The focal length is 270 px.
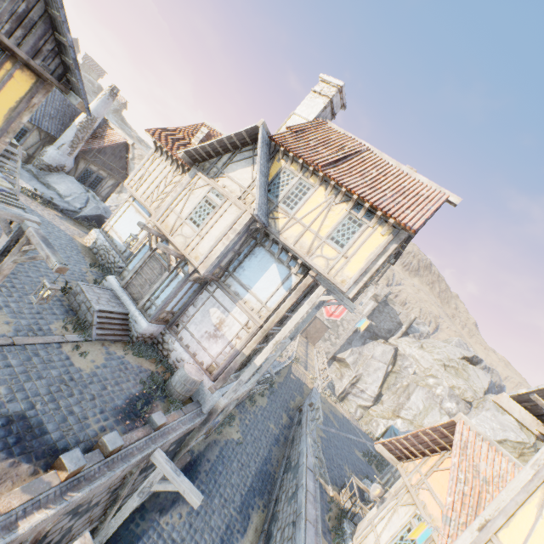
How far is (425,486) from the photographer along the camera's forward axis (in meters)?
8.71

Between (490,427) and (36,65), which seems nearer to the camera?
(36,65)

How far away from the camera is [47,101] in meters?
17.2

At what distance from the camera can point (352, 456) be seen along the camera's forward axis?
17.5m

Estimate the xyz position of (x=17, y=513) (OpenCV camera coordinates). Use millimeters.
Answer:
(-4329, 4112, 4625)

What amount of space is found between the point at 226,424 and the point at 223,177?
12415 mm

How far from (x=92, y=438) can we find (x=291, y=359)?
69.2 ft

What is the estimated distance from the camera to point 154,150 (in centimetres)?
1477

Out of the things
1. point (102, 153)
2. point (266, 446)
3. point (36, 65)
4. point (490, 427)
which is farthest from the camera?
point (490, 427)

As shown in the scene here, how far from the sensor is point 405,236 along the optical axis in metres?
9.46

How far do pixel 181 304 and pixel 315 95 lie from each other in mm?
11938

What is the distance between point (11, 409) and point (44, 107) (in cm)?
1932

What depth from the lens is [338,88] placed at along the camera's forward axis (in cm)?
1309

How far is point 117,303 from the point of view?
1109 cm

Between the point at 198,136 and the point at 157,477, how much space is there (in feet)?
49.4

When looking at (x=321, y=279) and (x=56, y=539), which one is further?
(x=321, y=279)

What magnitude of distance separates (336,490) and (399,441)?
5.17 m

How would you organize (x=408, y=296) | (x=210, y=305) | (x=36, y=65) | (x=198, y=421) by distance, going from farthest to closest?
(x=408, y=296)
(x=210, y=305)
(x=198, y=421)
(x=36, y=65)

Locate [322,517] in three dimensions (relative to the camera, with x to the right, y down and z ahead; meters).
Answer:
(1.93, 9.36, 10.38)

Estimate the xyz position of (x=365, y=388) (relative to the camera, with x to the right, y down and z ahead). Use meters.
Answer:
(13.64, 17.01, 39.88)

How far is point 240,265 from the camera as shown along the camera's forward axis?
11.4m

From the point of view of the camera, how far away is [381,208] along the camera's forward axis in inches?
366

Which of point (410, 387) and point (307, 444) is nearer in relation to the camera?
point (307, 444)
